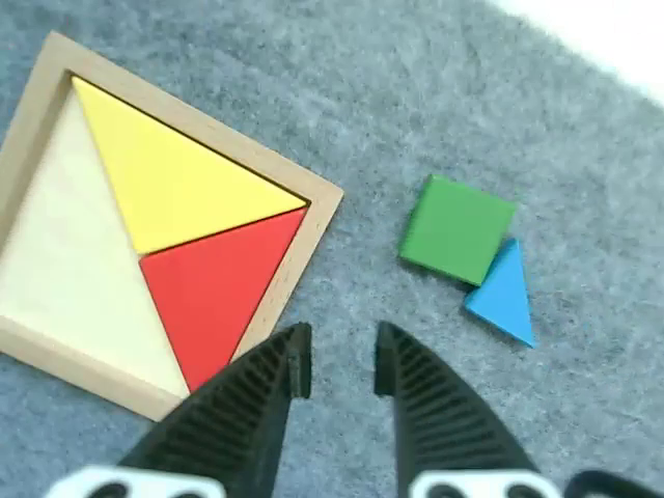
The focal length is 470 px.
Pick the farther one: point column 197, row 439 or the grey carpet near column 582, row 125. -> the grey carpet near column 582, row 125
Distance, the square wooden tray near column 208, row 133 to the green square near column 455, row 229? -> roughly 0.100m
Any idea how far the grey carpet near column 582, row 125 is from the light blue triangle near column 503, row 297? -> roughly 0.075m
